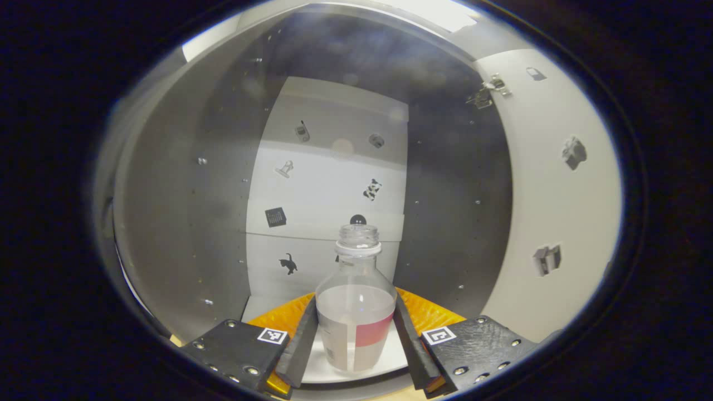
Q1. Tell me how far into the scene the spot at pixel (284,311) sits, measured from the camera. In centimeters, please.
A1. I'd estimate 9.1 cm.

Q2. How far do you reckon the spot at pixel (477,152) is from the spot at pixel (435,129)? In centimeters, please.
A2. roughly 14.5 cm

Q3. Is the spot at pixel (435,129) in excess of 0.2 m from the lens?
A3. yes

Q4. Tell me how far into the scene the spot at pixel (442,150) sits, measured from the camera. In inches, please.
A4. Maybe 13.2 in.

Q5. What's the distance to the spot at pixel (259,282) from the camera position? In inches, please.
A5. It's 12.8 in away.

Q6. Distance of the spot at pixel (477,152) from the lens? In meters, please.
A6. Roughly 0.248 m.

